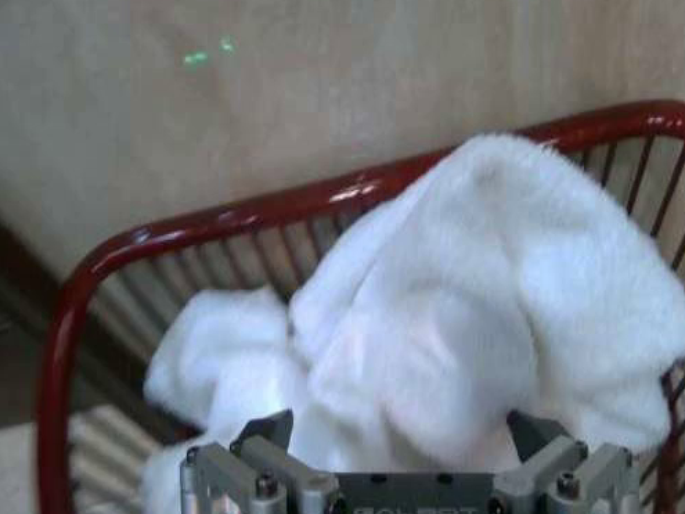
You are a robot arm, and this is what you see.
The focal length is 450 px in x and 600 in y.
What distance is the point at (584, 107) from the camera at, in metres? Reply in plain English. Its depth is about 0.246 metres.
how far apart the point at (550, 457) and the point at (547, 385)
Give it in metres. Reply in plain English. 0.111 metres
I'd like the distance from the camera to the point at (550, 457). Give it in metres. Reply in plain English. Maybe 0.139 metres.
